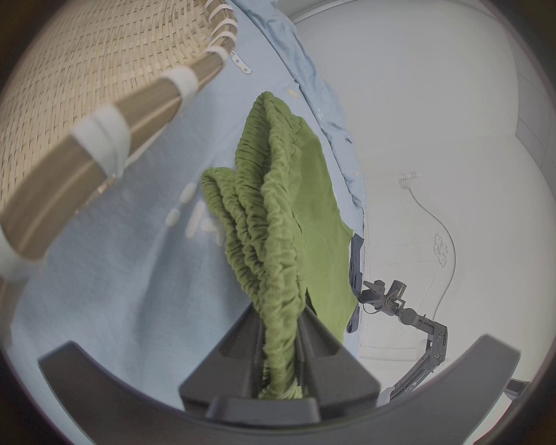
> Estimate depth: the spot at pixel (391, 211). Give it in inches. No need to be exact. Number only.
40
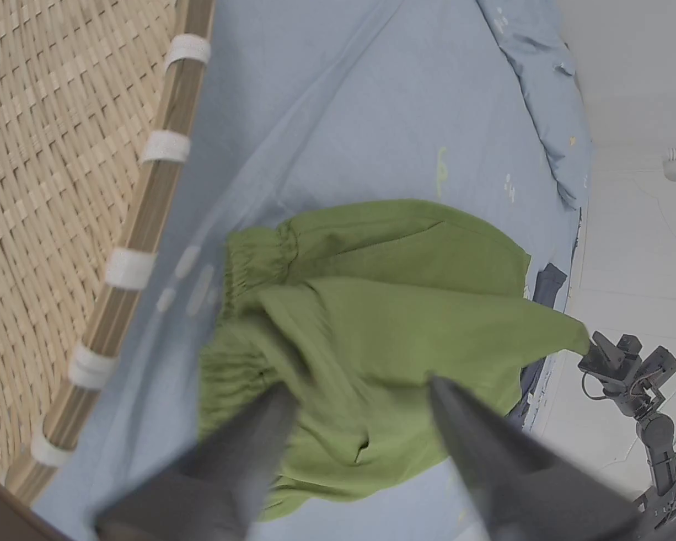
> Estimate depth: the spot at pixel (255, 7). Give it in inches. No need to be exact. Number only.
5
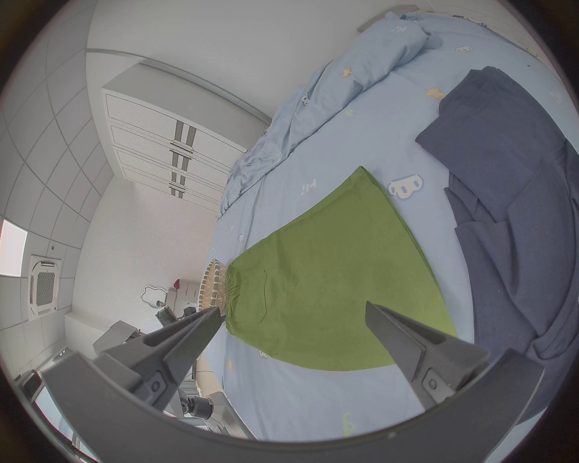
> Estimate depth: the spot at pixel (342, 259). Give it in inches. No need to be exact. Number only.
9
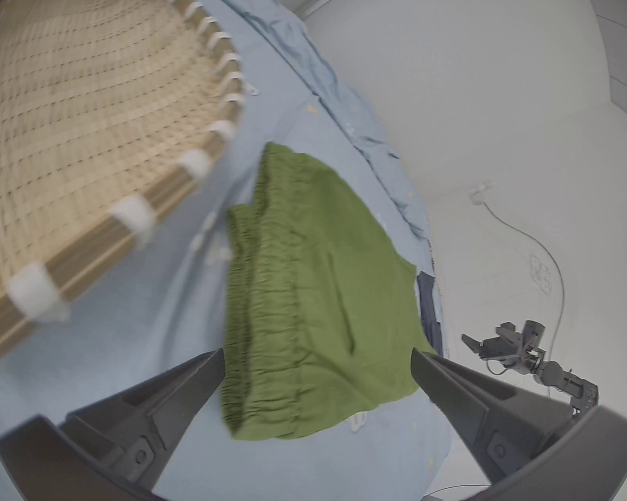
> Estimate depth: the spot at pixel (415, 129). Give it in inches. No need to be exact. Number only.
53
